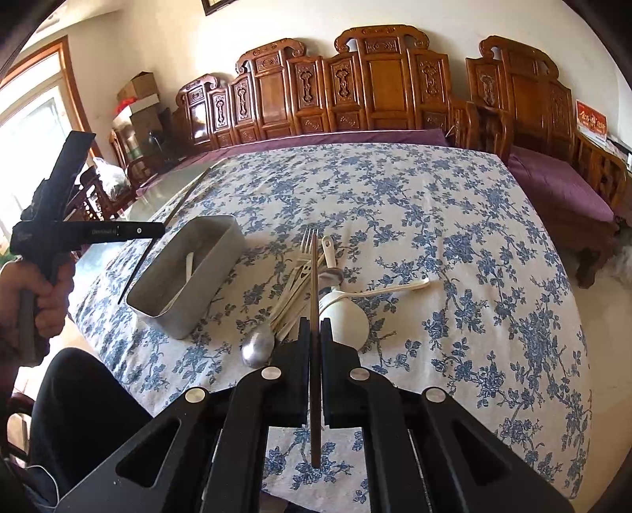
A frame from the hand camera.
- For this image, determine the depth of pixel (301, 344).
- 100 millimeters
- Estimate depth: pixel (204, 102).
- 1416 millimeters
- Looking at this photo, what's the depth of pixel (294, 358)?
- 91 millimeters
- Estimate the camera's range to pixel (347, 198).
- 441 millimeters
